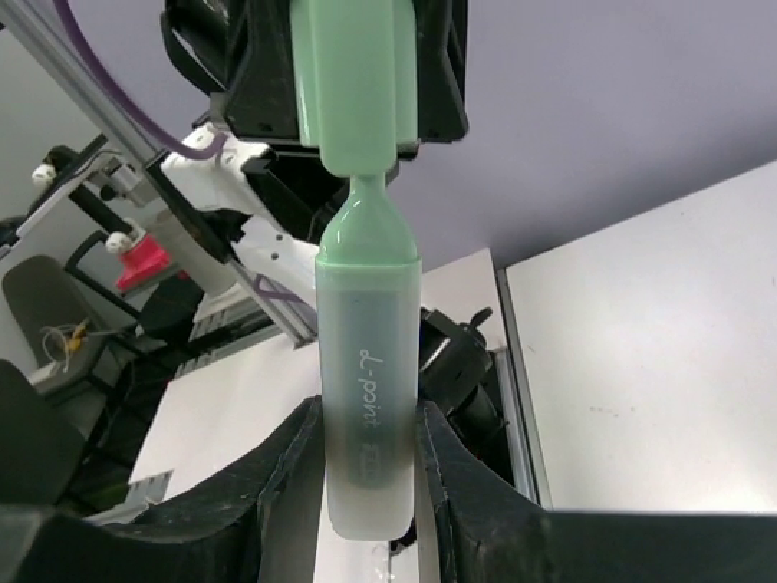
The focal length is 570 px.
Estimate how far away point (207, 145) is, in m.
0.404
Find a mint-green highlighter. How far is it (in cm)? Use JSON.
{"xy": [355, 46], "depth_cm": 10.3}
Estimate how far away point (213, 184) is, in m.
0.428
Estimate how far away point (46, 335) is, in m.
2.407
